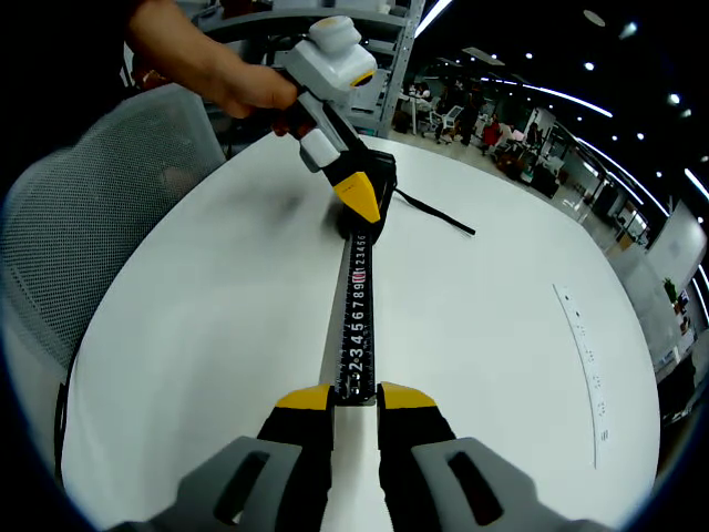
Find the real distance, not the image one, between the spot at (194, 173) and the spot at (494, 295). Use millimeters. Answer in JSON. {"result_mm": 475}
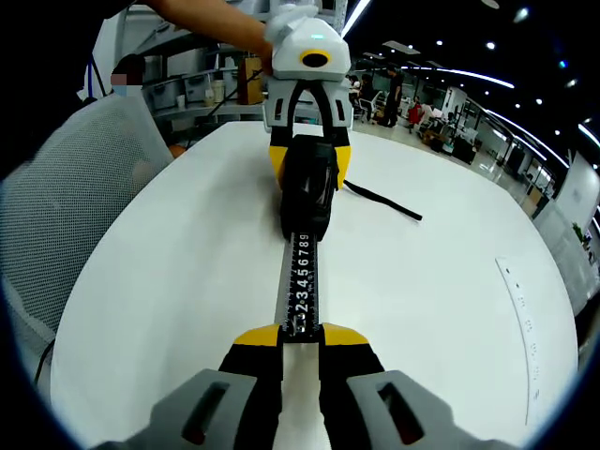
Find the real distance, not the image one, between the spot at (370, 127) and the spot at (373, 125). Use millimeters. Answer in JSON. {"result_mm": 401}
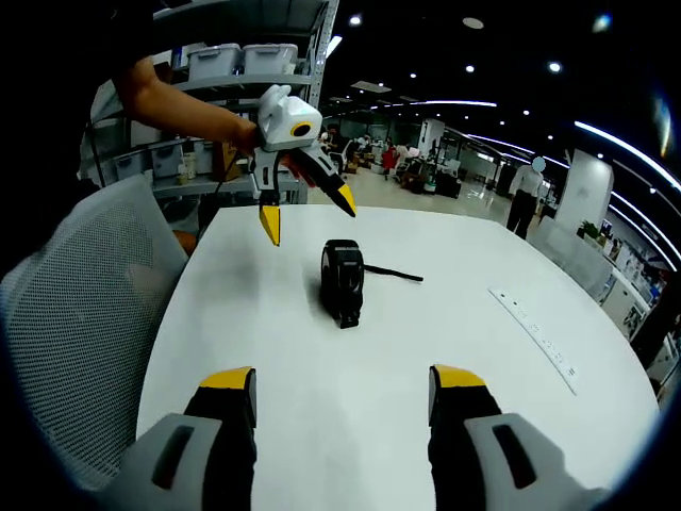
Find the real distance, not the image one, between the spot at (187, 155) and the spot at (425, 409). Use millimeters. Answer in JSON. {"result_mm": 1348}
